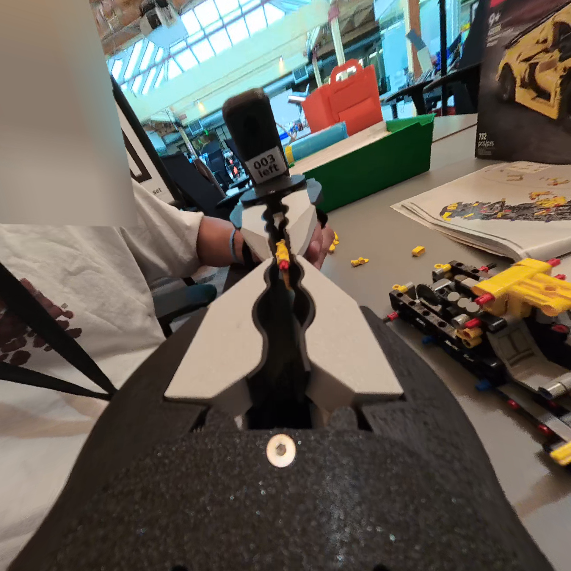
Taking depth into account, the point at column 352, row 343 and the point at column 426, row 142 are 57.6 cm apart.
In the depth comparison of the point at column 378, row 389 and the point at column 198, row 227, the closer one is the point at column 378, row 389.
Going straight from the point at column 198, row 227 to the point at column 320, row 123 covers 126.9 cm.
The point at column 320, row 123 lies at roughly 135.6 cm from the camera.
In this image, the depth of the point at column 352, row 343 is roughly 7.9 cm.
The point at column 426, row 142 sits 48.6 cm from the camera.
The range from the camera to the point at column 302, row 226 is 17.3 cm.
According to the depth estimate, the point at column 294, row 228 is 16.9 cm from the camera.
